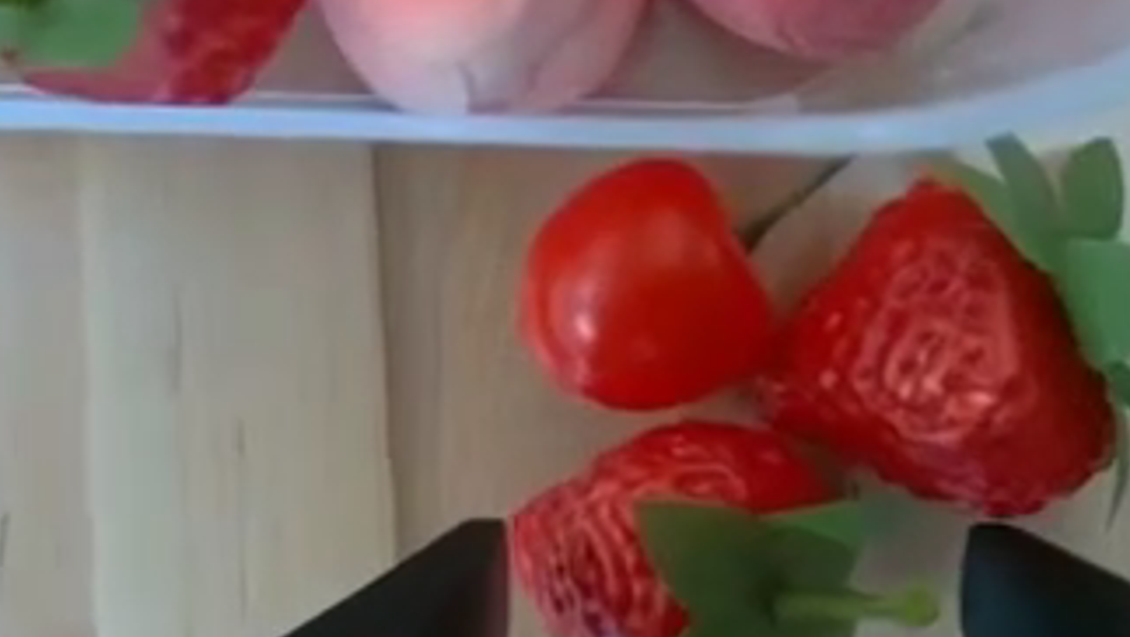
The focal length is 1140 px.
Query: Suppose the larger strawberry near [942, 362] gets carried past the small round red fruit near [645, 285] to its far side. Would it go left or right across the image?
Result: left
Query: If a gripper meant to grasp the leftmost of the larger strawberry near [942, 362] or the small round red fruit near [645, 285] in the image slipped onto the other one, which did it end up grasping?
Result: the larger strawberry
